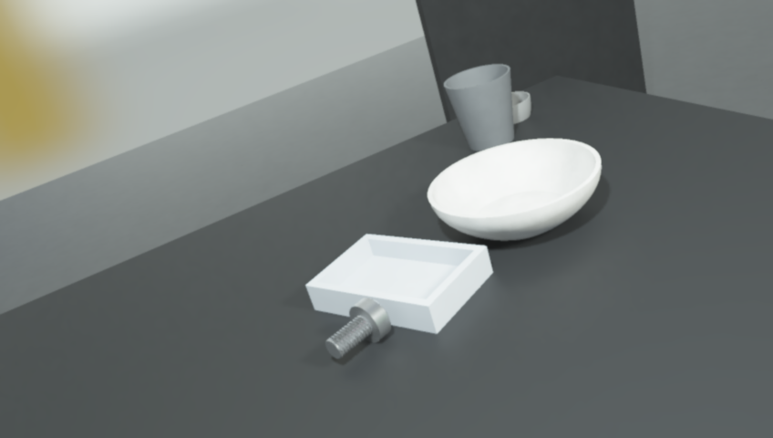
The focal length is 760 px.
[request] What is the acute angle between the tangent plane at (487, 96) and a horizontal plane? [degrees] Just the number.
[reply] 82
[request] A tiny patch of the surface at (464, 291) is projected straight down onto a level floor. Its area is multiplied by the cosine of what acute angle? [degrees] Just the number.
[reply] 90
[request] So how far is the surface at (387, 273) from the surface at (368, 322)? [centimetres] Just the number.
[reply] 10.9
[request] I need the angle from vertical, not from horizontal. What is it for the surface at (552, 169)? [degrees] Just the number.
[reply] 43
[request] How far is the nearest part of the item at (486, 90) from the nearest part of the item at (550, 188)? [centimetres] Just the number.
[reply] 11.9
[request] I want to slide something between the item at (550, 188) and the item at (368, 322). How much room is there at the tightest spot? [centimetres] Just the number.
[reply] 12.6
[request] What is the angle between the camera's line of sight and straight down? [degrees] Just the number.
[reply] 66
